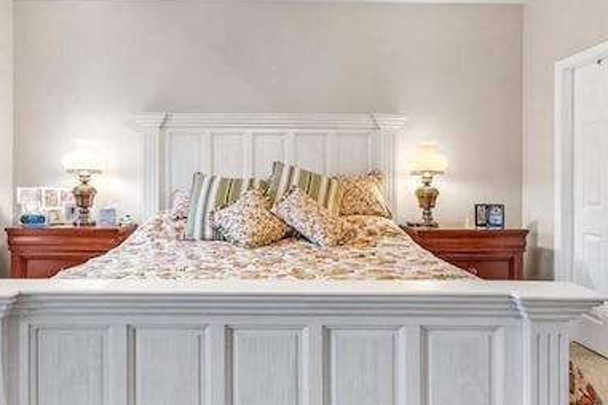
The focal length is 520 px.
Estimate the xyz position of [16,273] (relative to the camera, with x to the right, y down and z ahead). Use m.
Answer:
(-2.11, 0.52, 3.70)

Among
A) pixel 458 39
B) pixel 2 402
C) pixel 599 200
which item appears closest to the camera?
pixel 2 402

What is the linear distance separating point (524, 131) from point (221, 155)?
8.22ft

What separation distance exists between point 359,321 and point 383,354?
0.44 ft

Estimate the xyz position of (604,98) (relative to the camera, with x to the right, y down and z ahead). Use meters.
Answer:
(1.98, -0.69, 3.53)

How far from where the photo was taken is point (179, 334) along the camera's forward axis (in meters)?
1.65

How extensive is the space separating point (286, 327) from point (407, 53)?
322 cm

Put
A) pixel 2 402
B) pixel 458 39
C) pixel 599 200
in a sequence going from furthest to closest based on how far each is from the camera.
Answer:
pixel 458 39, pixel 599 200, pixel 2 402

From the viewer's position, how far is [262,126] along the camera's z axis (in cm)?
415

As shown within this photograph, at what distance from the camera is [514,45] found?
4366 millimetres

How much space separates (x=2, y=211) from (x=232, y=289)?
3213 millimetres

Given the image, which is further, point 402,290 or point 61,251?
point 61,251

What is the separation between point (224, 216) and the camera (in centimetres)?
329

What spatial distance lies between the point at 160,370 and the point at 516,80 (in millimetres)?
3843

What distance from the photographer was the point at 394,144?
425 cm

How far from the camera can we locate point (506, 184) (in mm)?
4407

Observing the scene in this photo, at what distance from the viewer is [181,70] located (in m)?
4.17

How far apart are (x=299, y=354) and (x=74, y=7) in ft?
12.1

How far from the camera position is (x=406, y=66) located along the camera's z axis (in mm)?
4300

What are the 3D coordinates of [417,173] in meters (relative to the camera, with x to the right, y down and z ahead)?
(0.88, -0.23, 4.12)

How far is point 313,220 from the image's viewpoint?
10.8ft

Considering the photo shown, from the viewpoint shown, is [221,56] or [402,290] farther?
[221,56]

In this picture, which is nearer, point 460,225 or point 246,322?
point 246,322
